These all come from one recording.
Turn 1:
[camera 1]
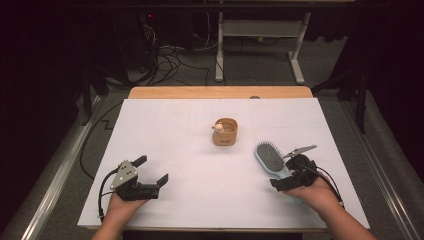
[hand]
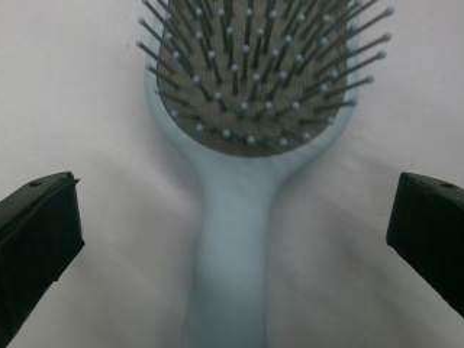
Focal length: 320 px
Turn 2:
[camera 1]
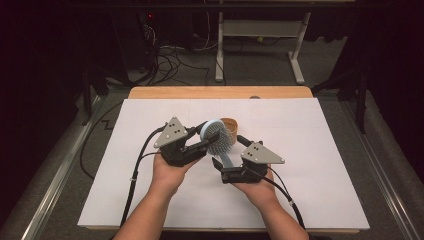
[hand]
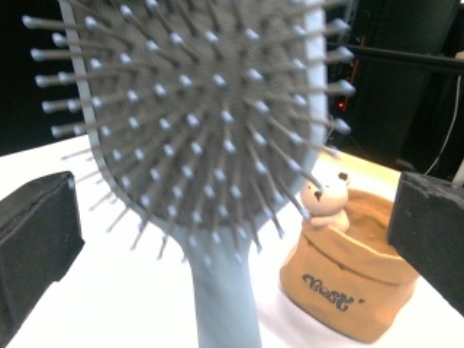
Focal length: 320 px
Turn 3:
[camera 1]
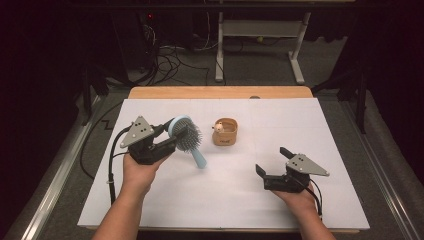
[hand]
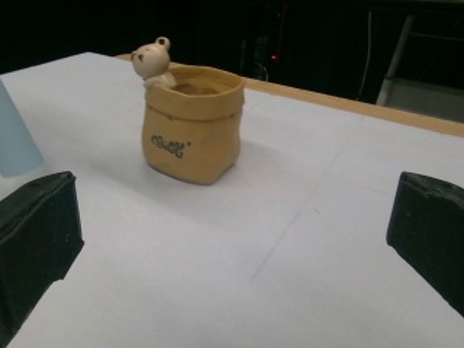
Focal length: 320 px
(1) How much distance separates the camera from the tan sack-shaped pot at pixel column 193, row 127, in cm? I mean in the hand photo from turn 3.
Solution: 22.7 cm
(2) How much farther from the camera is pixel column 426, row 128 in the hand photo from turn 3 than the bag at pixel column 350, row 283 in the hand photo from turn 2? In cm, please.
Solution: 20.6 cm
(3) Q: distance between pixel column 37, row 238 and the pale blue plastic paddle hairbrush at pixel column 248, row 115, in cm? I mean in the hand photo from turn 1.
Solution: 6.5 cm
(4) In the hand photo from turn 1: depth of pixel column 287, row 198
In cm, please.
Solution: 11.5 cm
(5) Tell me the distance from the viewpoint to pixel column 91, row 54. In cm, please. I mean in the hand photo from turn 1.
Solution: 12.4 cm
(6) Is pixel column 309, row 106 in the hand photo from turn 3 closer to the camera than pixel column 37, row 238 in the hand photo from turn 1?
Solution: nope
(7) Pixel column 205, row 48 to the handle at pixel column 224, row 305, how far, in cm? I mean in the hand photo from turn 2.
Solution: 8.5 cm
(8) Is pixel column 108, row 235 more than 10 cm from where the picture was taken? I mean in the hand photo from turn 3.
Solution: yep
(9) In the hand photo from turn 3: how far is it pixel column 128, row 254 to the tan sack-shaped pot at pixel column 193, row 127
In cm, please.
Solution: 9.8 cm
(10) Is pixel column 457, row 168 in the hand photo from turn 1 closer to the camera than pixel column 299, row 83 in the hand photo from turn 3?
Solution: yep
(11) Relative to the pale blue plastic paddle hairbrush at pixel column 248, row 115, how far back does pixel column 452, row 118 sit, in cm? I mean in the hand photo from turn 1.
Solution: 2.6 cm
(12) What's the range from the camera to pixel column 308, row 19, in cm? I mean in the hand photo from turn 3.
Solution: 162.5 cm
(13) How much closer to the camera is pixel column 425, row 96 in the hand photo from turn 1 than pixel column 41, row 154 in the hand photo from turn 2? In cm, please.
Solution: 29.0 cm
